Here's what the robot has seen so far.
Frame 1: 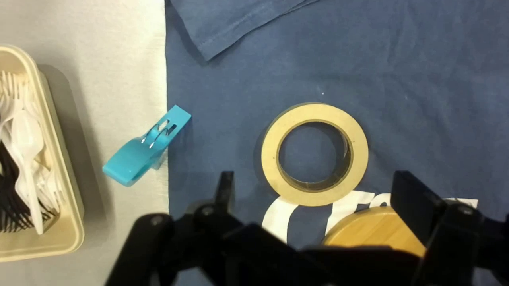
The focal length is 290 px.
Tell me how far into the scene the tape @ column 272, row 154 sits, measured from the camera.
roughly 12.5 inches
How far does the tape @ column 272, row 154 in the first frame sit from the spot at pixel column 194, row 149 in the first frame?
roughly 3.6 inches
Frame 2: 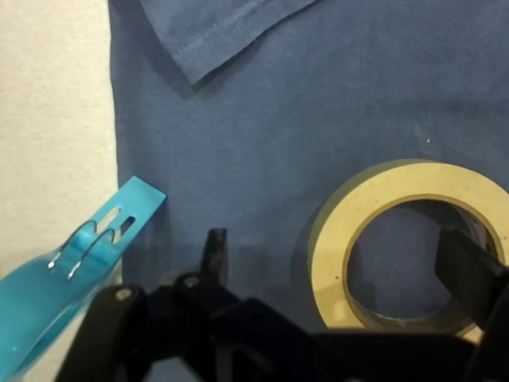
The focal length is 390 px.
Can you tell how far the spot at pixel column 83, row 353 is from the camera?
roughly 3.4 inches
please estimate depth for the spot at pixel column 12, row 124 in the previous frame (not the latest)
roughly 12.8 inches
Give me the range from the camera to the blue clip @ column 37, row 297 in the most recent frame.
roughly 5.5 inches
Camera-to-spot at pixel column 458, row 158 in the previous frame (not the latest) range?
roughly 13.1 inches
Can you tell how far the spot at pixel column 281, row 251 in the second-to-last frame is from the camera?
roughly 3.4 inches
